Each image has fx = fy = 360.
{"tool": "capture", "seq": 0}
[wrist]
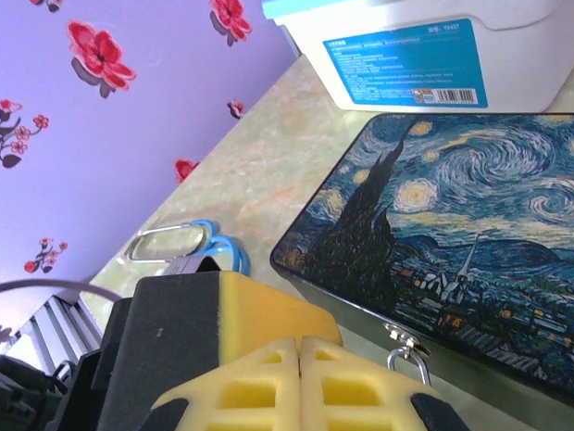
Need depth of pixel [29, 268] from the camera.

59.0 centimetres

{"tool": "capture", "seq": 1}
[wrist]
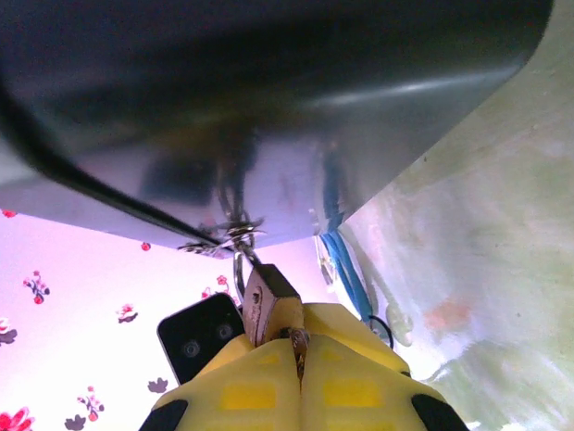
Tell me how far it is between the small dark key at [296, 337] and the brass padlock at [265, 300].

1.8 centimetres

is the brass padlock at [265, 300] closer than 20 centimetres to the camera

Yes

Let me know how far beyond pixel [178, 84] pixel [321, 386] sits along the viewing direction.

2.7 centimetres

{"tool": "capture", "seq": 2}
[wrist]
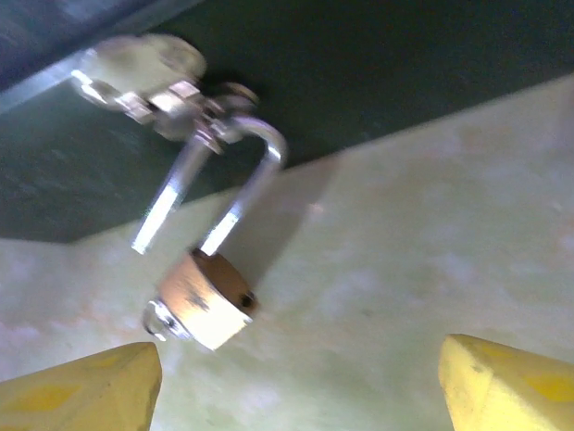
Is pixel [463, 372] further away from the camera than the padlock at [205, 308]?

No

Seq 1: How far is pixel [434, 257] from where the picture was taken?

19.1 centimetres

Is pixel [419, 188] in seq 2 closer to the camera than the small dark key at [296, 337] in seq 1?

No

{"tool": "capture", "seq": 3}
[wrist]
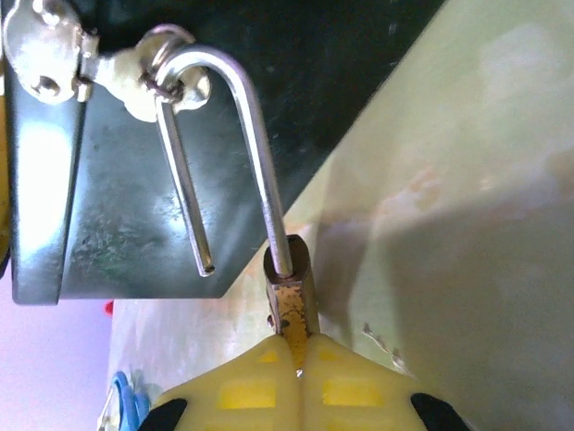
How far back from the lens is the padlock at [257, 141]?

7.7 centimetres

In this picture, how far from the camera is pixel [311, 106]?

10.0 centimetres

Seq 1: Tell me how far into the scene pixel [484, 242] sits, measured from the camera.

13.9 centimetres

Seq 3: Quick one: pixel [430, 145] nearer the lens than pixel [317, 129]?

Yes

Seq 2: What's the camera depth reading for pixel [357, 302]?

11.9 centimetres

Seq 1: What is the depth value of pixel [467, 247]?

15.4 centimetres

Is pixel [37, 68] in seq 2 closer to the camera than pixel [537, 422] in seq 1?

Yes

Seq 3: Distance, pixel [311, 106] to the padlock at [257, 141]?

3.0 centimetres

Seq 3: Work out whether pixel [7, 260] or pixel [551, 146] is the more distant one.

Pixel [7, 260]

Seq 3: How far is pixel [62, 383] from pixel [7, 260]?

52.4 centimetres

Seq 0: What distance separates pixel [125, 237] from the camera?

68.1 centimetres

